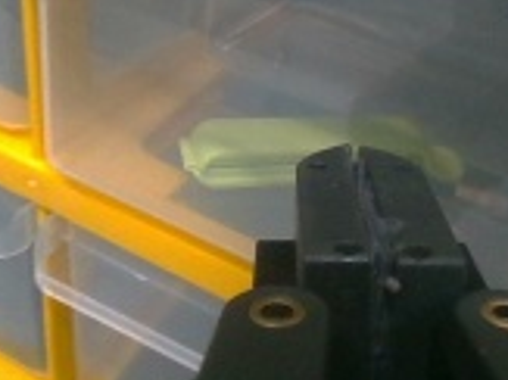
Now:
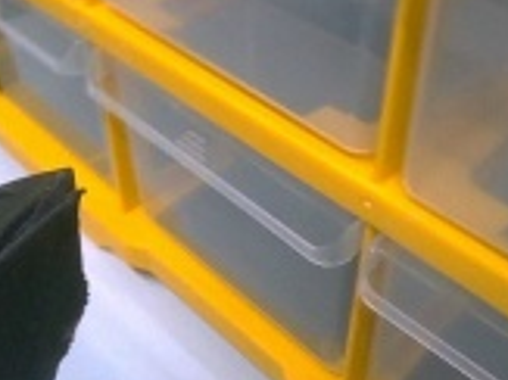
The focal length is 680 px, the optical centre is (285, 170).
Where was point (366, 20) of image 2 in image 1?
out of view
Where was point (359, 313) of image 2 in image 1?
[51, 306]
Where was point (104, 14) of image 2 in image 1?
out of view
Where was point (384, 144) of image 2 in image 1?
[34, 113]
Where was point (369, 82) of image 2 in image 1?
[12, 48]
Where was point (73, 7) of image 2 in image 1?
out of view
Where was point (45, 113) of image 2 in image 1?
out of view
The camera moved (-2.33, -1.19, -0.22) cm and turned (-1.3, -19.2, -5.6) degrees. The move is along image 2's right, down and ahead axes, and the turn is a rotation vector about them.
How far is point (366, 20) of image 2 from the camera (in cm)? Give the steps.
Match in image 1: out of view, so can't triangulate
Estimated depth ≈ 14.4 cm
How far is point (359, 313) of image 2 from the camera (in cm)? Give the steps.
Match in image 1: (51, 306)
Lens distortion: small
With the camera's turn undone = (51, 306) rotated by (1.3, 19.2, 5.6) degrees = (277, 271)
Shift in x = 277 - 359 = -82 px
Pixels from centre = 277 - 285 = -8 px
Depth = (focal length · move right - pixels from centre · move ahead) / shift = (680 · (-2.33) - (-8) · (-0.22)) / (-82) = (-1584.4 - 1.76) / (-82) = -1586.16 / (-82) = 19.3 cm
